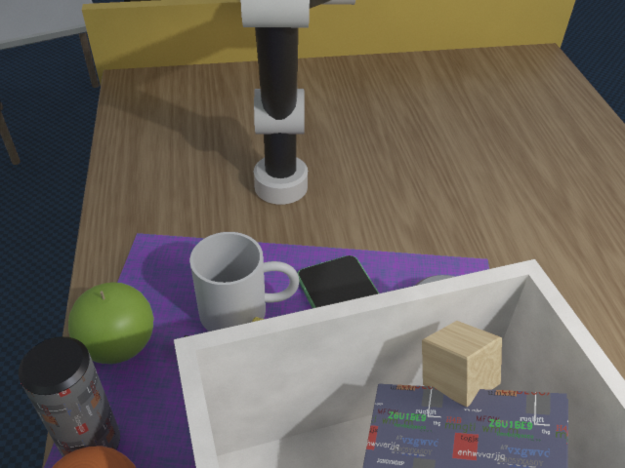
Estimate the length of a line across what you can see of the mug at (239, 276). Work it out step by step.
Physical size ≈ 9.7 cm
Edges: (194, 286), (289, 265)
Size in pixels = √((289 - 194)² + (286 - 265)²) = 97 px
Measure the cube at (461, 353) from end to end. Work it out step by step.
Physical size ≈ 6.4 cm
Edges: (461, 322), (461, 404)
Size in pixels = 404 - 322 = 82 px
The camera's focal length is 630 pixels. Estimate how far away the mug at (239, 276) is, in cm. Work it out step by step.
Depth = focal length × physical size / size in pixels = 630 × 9.7 / 97 = 63.0 cm
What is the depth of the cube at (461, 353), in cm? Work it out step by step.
Depth = focal length × physical size / size in pixels = 630 × 6.4 / 82 = 49.2 cm
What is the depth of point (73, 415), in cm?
50.5
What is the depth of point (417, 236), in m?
0.791
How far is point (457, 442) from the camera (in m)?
0.458
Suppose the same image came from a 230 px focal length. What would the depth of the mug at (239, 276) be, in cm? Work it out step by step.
Depth = focal length × physical size / size in pixels = 230 × 9.7 / 97 = 23.0 cm
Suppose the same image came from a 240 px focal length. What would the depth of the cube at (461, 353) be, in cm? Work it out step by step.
Depth = focal length × physical size / size in pixels = 240 × 6.4 / 82 = 18.7 cm
